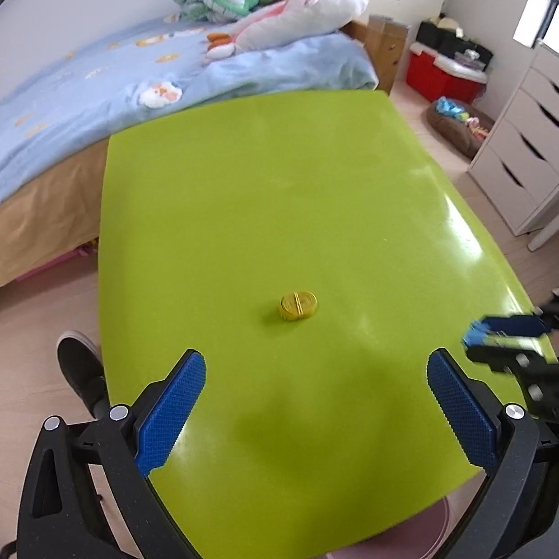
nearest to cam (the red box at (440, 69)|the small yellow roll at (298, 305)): The small yellow roll
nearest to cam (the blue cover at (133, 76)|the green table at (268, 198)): The green table
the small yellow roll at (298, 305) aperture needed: 3 cm
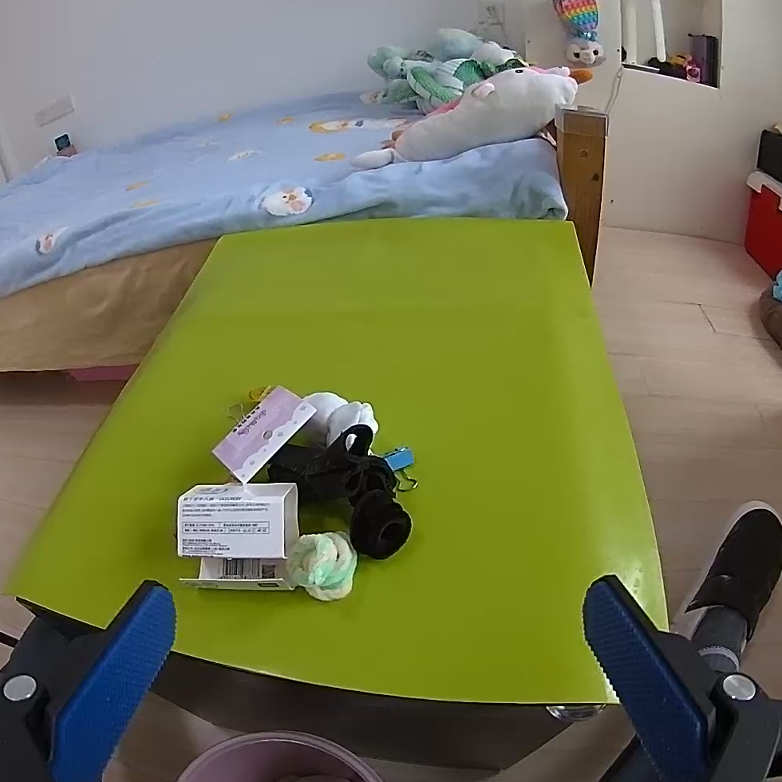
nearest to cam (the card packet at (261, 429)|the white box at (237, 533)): The white box
